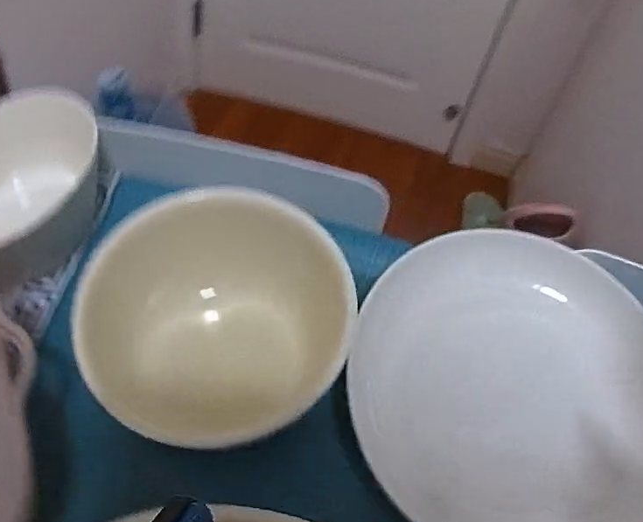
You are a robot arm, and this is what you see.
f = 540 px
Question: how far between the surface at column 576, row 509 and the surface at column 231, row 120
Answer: 141.7 centimetres

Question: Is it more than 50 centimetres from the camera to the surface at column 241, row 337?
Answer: No

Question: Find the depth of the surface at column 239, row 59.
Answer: 142.4 centimetres

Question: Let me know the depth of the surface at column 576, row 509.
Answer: 21.6 centimetres

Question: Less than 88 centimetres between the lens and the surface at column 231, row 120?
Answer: No

